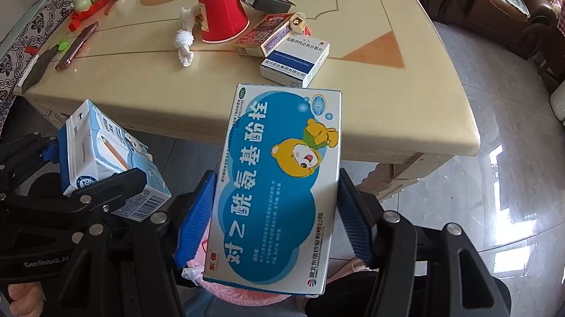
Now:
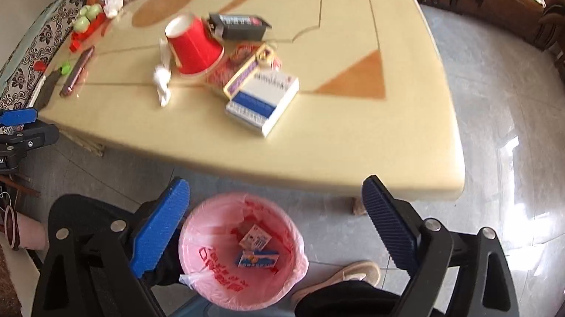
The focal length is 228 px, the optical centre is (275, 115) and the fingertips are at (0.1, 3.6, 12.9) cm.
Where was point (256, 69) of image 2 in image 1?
[289, 33]
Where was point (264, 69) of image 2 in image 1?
[296, 35]
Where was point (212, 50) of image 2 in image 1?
[240, 18]
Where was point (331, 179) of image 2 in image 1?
[370, 131]
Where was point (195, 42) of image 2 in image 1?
[228, 4]
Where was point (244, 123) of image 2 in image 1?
[284, 77]
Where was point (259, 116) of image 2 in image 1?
[298, 72]
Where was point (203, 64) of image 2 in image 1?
[230, 30]
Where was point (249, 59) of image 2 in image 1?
[283, 24]
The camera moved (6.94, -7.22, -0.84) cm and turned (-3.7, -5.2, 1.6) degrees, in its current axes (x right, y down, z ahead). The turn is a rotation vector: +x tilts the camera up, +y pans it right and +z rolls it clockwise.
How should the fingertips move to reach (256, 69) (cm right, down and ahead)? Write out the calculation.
Same point in image 1: (289, 33)
Lens distortion: small
Corrected for the turn = (289, 33) rotated by (3.7, 5.2, -1.6) degrees = (308, 14)
Parallax in y = 14 − 69 = -55 px
Pixels from centre = 14 − 115 = -101 px
Depth = (focal length × move down − pixels from centre × move ahead) ÷ parallax = (228 × (-7.22) − (-101) × (-0.84)) ÷ (-55) = (-1646.16 − 84.84) ÷ (-55) = -1731 ÷ (-55) = 31.5 cm
Right of the camera ≈ -2.6 cm
Down from the camera ≈ -6.6 cm
Offset = (right, down, depth) − fingertips = (-2.6, -6.6, 31.5) − (0.1, 3.6, 12.9) = (-2.7, -10.2, 18.6) cm
Between the fingers? no
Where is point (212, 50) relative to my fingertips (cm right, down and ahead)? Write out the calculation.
Same point in image 1: (240, 18)
Lens distortion: too large to triangulate
Depth by eye ≈ 33.4 cm
Right of the camera ≈ -9.8 cm
Down from the camera ≈ -10.2 cm
Offset = (right, down, depth) − fingertips = (-9.8, -10.2, 33.4) − (0.1, 3.6, 12.9) = (-9.9, -13.8, 20.5) cm
Between the fingers? no
